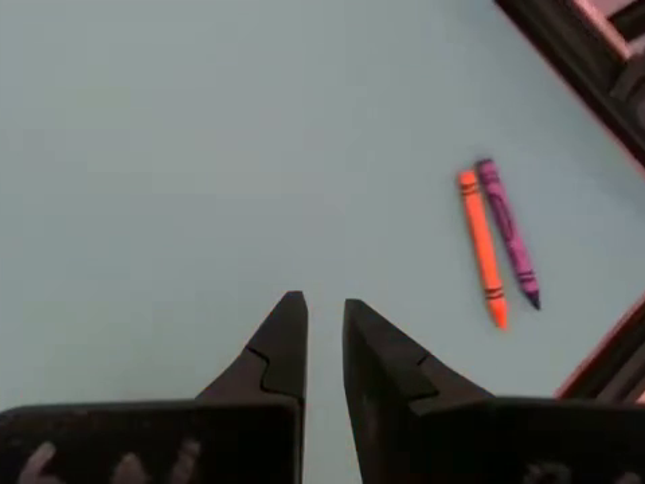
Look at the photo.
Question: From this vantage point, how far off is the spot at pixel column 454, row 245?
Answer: It's 25.3 centimeters away.

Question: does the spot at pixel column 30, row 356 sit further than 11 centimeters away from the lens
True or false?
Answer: True.

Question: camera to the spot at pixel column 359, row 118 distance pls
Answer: Around 24.7 centimeters.

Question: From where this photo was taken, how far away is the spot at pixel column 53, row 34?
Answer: I'd say 21.9 centimeters.

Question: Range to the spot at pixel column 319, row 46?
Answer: The spot at pixel column 319, row 46 sits about 24.1 centimeters away.

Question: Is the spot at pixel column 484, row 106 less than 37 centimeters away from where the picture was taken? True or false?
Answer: True.

